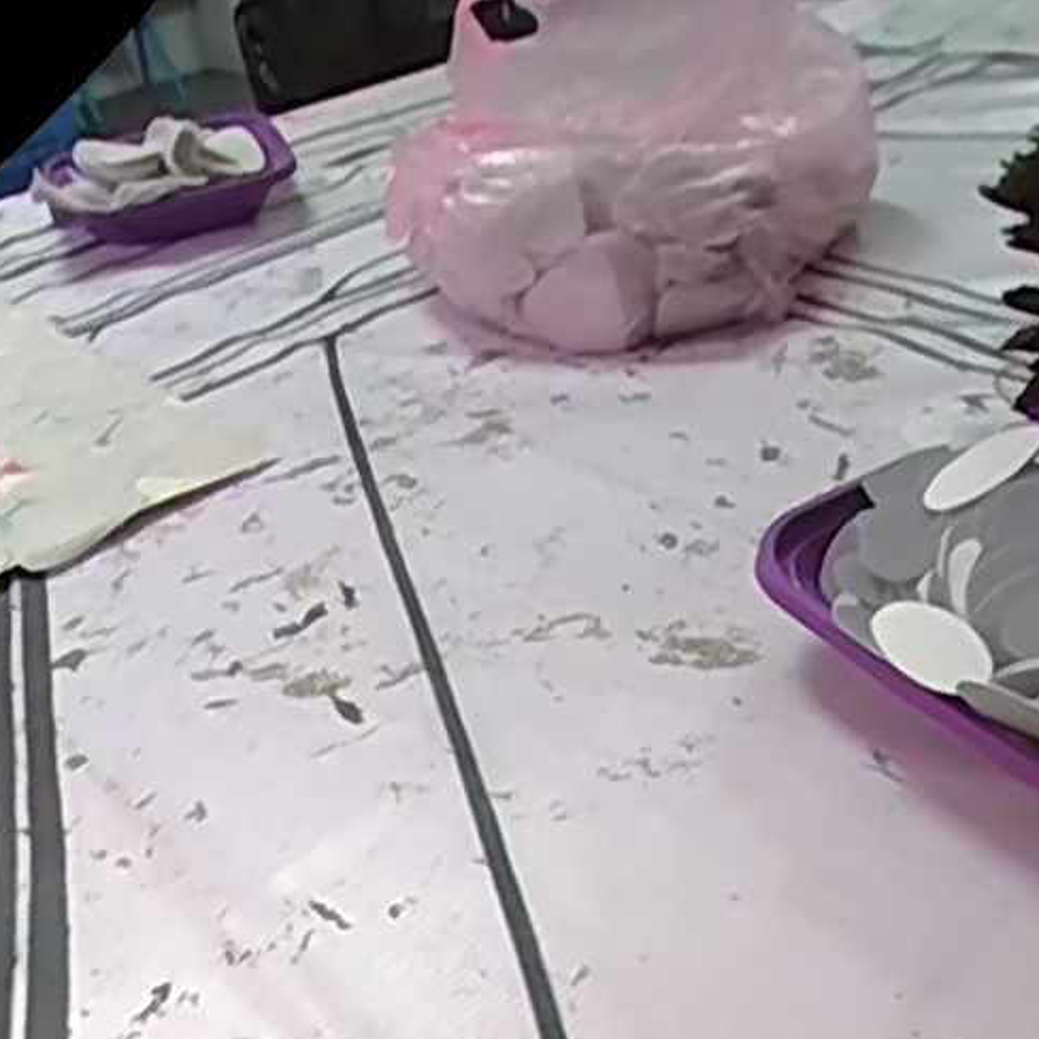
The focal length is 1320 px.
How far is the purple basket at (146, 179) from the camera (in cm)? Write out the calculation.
Endpoints: (47, 207), (291, 147)
Physical size ≈ 19.2 cm
Apparent size = sqrt((291 - 47)^2 + (207 - 147)^2) = 251 px
Distance = focal length * physical size / apparent size = 1320 * 19.2 / 251 = 101.0 cm
